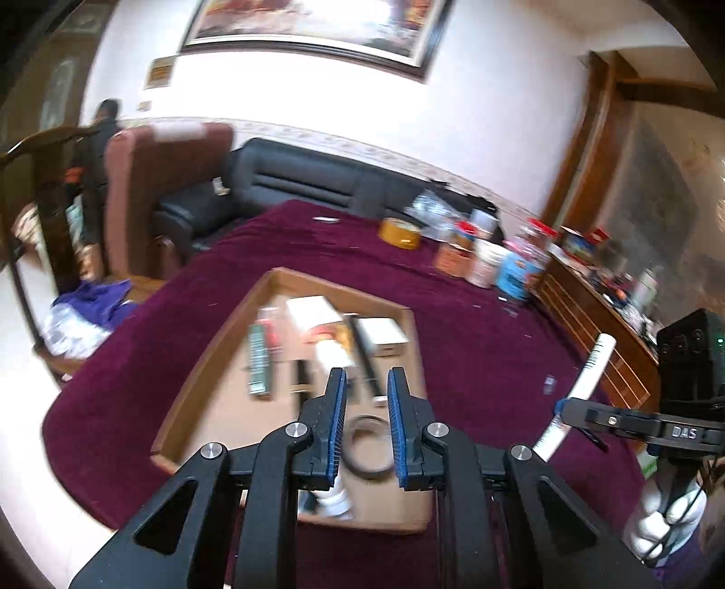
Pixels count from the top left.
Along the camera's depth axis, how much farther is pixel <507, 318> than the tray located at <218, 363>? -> approximately 33.3 cm
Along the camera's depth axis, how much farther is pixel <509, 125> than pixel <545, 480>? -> approximately 133.9 cm
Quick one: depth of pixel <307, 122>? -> approximately 146.9 cm
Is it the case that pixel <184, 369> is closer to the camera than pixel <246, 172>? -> yes
